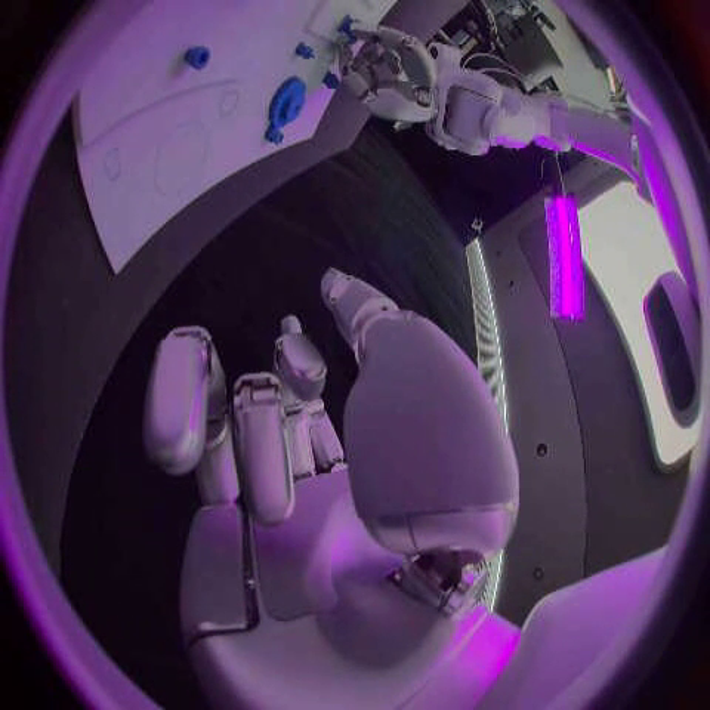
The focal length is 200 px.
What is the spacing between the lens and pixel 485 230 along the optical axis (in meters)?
2.104

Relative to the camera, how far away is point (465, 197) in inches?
76.45

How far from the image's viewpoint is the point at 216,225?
0.250 meters

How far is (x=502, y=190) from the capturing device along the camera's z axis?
167.9 centimetres

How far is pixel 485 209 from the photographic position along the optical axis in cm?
193.3

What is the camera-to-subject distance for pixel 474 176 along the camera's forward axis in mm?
1732

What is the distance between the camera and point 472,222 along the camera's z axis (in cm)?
212.2

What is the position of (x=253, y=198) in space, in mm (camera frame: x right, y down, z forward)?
(-177, -235, 306)

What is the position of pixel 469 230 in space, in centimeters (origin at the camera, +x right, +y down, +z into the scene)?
(162.4, -136.2, 220.2)

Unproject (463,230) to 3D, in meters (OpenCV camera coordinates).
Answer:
(1.546, -1.363, 2.232)

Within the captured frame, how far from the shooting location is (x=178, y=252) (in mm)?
195

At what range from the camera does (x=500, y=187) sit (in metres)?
1.668
